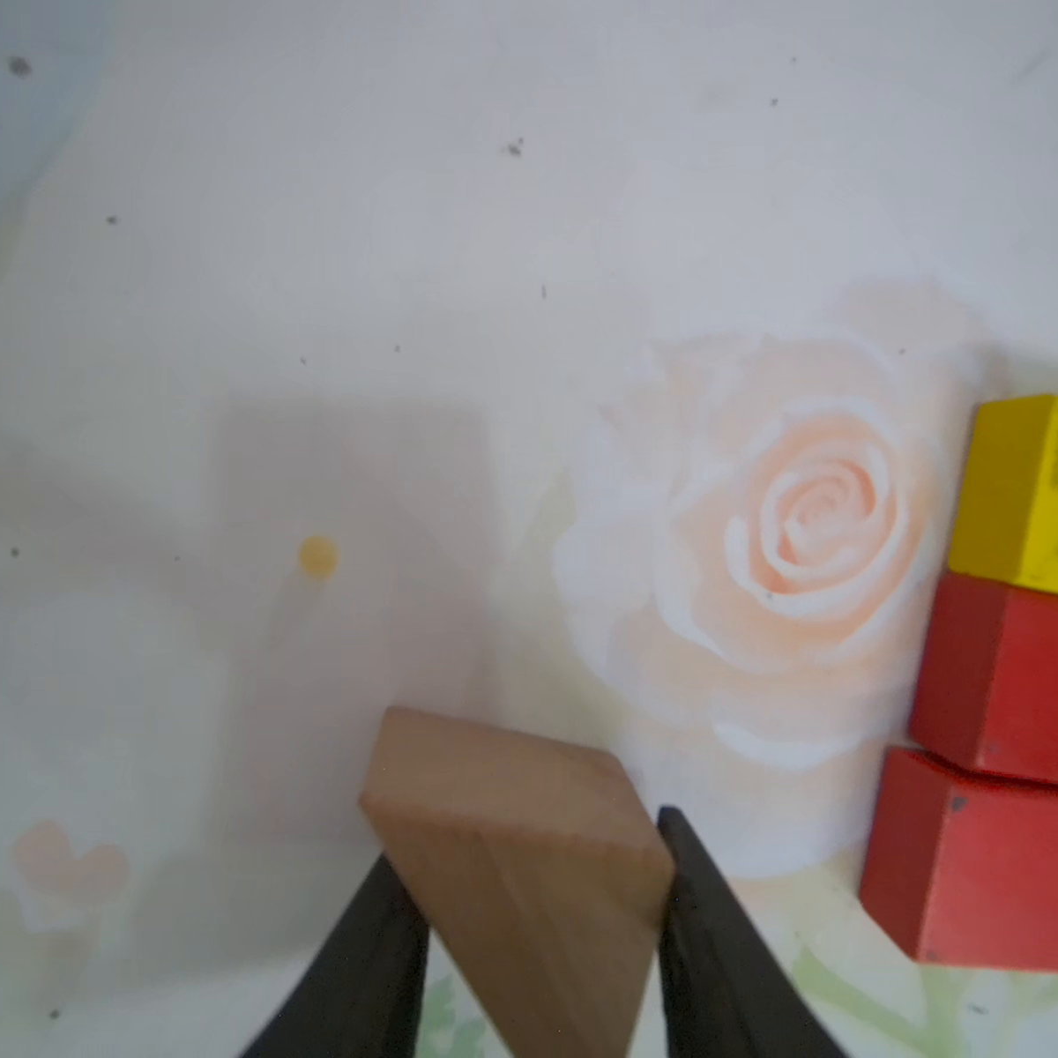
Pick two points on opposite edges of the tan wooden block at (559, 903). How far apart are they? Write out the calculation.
Physical size ~ 3.4 cm
Endpoints: (393, 867), (660, 926)
Size in pixels = sqrt((660 - 393)**2 + (926 - 867)**2) = 273 px
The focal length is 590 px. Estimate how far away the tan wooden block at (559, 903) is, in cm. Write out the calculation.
Depth = focal length * physical size / size in pixels = 590 * 3.4 / 273 = 7.3 cm
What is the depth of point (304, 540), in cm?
9.6
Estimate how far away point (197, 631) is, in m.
0.094
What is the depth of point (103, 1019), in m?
0.095
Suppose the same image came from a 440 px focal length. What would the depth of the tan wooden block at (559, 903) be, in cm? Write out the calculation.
Depth = focal length * physical size / size in pixels = 440 * 3.4 / 273 = 5.5 cm
